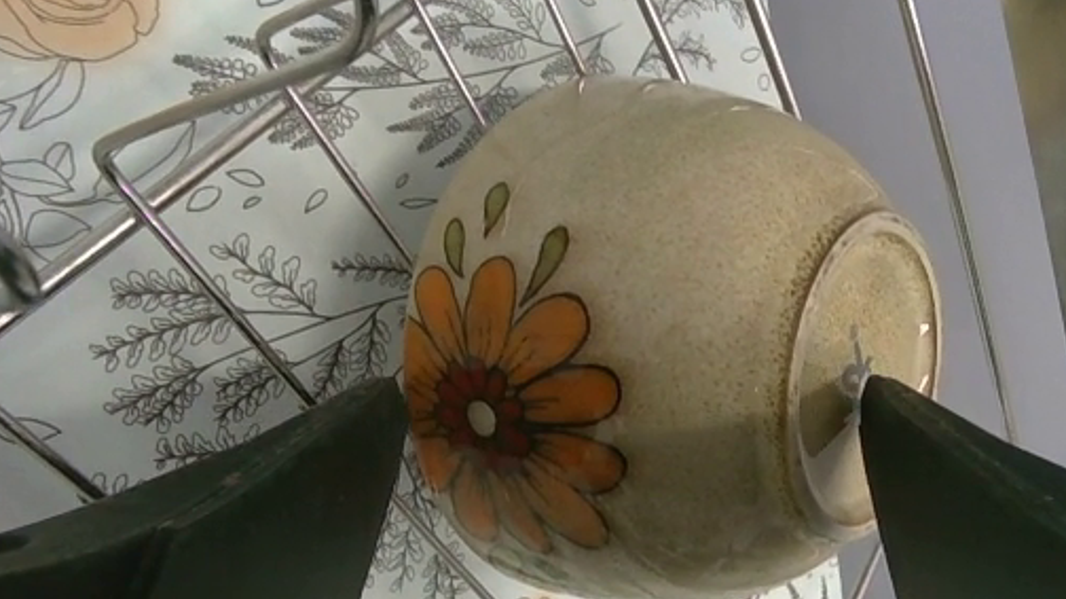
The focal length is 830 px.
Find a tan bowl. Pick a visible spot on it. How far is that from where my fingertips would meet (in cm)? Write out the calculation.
Where the fingertips would meet: at (625, 398), depth ~ 14.9 cm
Tan bowl: at (654, 346), depth ~ 12.0 cm
Forward = object depth - fingertip depth = 12.0 - 14.9 = -2.9 cm
Right of the fingertips ~ 0.4 cm
Down from the fingertips ~ -1.1 cm
Distance = sqrt(forward**2 + right**2 + down**2) = sqrt((-2.9)**2 + 0.4**2 + (-1.1)**2) = 3.1 cm
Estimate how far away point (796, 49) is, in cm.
30.3
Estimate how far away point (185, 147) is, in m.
0.146
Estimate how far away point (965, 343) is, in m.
0.315
